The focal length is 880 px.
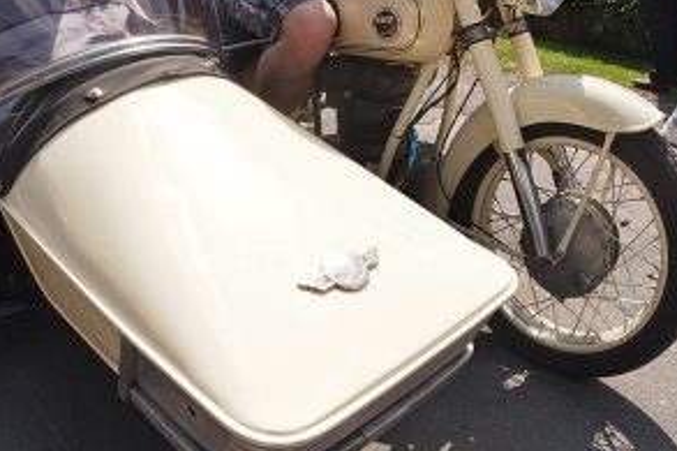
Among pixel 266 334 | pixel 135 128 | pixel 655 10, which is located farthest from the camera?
pixel 655 10

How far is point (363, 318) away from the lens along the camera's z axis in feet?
6.58

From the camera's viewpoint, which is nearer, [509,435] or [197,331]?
[197,331]

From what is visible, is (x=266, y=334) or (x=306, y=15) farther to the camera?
(x=306, y=15)

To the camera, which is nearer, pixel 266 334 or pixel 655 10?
pixel 266 334

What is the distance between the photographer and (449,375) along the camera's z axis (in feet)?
7.39

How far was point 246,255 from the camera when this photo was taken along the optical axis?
6.80 ft

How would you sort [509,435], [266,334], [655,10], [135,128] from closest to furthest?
1. [266,334]
2. [135,128]
3. [509,435]
4. [655,10]

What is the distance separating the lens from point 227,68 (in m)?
3.19

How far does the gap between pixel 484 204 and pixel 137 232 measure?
1381 mm

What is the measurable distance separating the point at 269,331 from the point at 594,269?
1.38 metres

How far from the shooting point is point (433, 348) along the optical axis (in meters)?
2.01

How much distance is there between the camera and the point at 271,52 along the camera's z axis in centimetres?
306

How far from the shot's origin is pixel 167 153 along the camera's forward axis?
2.31 meters

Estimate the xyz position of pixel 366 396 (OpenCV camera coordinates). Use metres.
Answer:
(0.05, 0.35, 1.87)

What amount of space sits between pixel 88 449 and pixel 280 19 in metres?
1.56

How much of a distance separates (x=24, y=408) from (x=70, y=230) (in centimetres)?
100

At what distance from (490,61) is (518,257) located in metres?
0.69

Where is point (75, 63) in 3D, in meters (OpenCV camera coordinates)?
(-0.80, -0.49, 2.57)

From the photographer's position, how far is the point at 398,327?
2019 mm

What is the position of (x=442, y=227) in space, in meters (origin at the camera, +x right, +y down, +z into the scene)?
(0.28, 0.00, 2.42)

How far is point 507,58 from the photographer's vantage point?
24.6 feet

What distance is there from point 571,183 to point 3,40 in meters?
1.90
